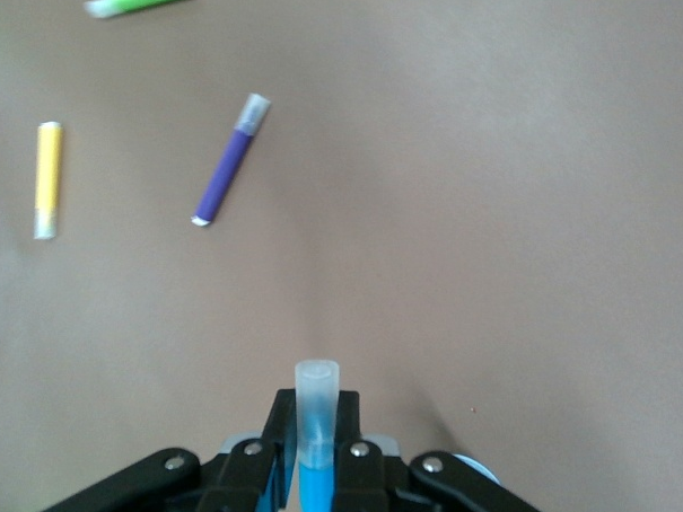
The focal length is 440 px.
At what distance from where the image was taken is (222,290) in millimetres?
421

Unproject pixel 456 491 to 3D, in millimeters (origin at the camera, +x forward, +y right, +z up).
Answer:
(99, 26, -54)

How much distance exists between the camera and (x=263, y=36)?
0.398 metres

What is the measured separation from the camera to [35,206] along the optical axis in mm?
527

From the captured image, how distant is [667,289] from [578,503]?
16.3cm

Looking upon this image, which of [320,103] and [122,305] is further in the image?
[122,305]

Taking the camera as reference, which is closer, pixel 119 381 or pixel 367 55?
pixel 367 55

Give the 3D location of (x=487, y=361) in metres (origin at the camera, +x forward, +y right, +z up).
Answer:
(0.326, 0.110, -0.080)

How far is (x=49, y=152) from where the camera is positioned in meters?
0.504

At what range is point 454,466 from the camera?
0.354ft

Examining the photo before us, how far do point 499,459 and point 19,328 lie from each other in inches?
22.29

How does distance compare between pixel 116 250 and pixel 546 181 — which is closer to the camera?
pixel 546 181

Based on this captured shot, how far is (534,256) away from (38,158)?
55.5 cm

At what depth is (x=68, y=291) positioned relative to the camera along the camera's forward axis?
1.665 feet

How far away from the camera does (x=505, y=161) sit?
31.9 cm

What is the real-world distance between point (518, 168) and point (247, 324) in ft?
0.882

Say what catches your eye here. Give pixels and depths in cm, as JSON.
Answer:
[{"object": "blue marker", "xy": [315, 488], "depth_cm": 15.1}]

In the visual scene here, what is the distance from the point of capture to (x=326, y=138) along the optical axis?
375 millimetres
